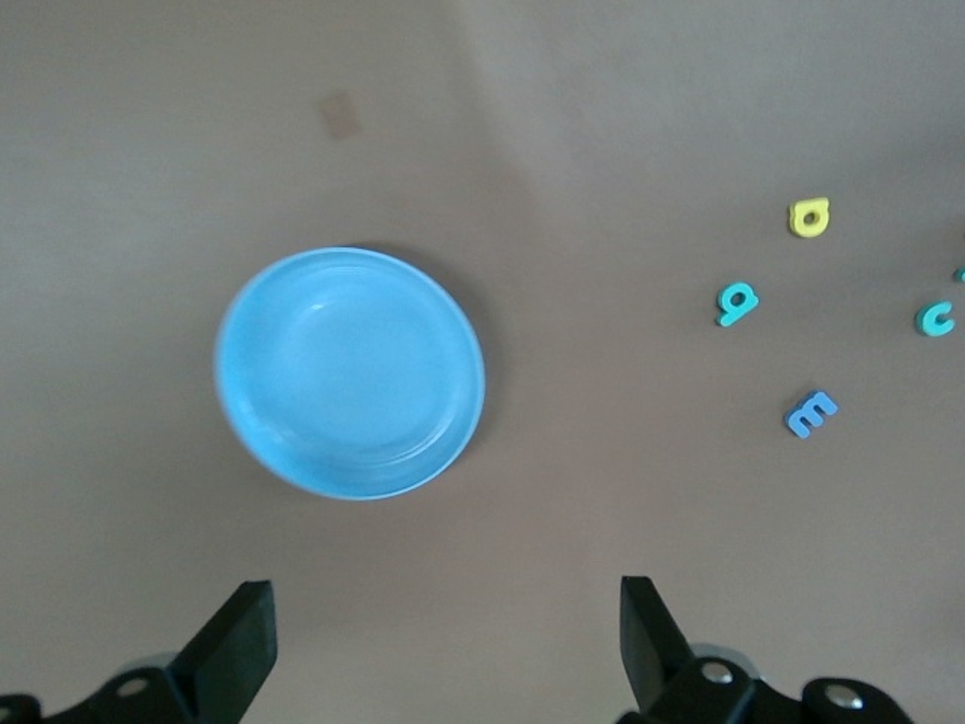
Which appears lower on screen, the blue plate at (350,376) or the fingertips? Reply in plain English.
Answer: The fingertips are lower in the image.
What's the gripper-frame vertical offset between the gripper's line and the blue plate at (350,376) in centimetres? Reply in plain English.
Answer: In the wrist view, the vertical jog that puts the tool tip in line with the blue plate is 3.1 cm up.
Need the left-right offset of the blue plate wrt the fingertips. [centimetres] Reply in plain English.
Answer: The side offset from the fingertips to the blue plate works out to 9.6 cm to the left.
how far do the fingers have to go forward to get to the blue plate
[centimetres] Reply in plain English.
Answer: Only counting the approach direction, the blue plate is forward of the fingertip plane by 29.3 cm.
